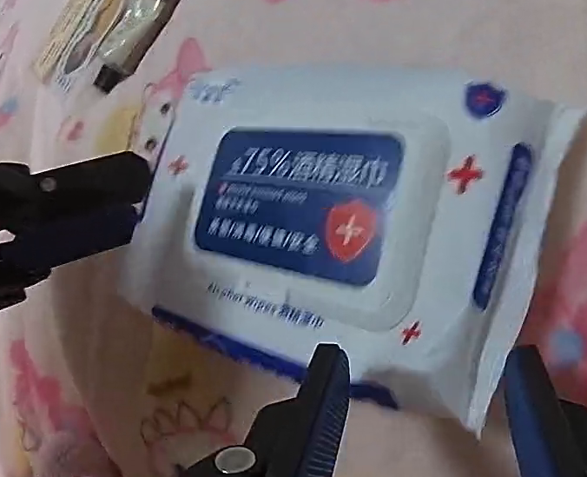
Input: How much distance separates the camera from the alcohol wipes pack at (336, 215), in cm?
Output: 15.0 centimeters
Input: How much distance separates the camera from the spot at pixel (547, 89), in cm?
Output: 14.0 centimeters
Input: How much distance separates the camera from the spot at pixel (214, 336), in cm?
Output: 17.5 centimeters
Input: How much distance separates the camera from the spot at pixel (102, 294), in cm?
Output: 24.9 centimeters
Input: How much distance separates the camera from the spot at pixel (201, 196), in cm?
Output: 18.8 centimeters
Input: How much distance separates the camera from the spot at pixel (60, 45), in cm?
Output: 37.9 centimeters
